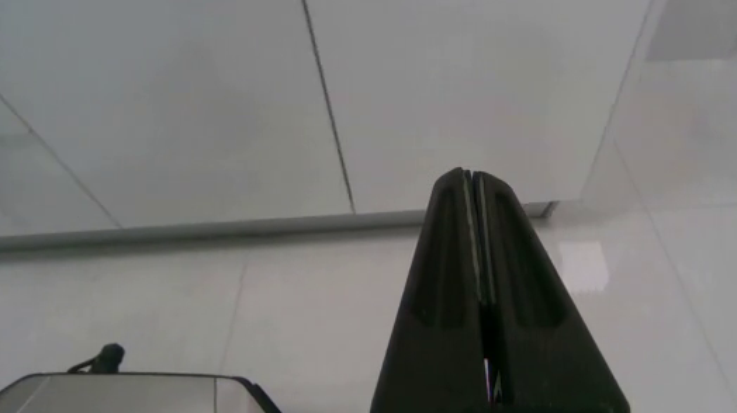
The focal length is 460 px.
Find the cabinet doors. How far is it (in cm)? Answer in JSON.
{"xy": [467, 59], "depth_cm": 57.8}
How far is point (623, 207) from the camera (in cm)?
94.4
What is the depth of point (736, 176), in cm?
100.4
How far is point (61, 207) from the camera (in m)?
0.704
